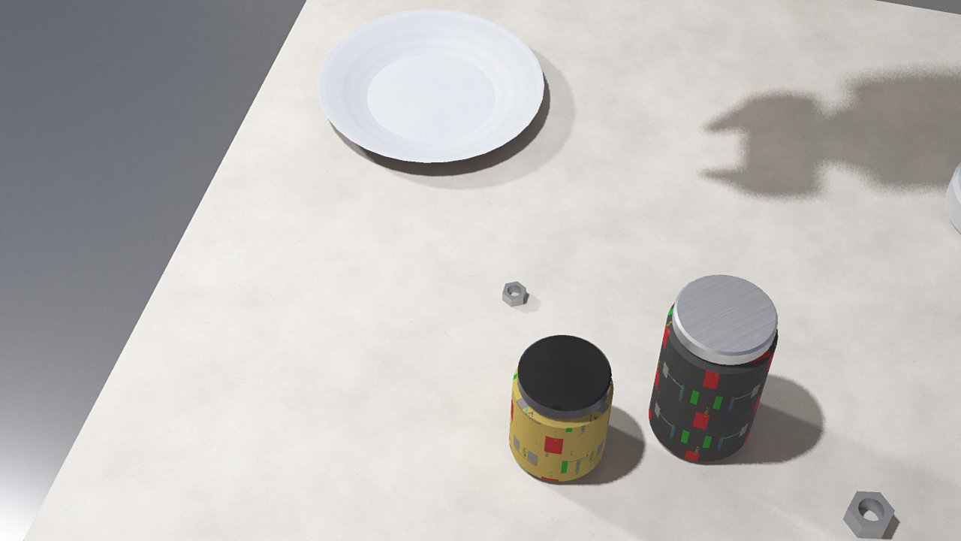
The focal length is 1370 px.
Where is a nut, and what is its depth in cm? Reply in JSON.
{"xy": [872, 505], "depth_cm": 108.4}
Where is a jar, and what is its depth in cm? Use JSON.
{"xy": [712, 367], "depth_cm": 101.9}
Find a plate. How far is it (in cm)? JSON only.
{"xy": [430, 86], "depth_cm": 139.5}
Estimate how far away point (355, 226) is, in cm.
127.5
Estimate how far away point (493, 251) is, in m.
1.259
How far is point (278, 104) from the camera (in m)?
1.379
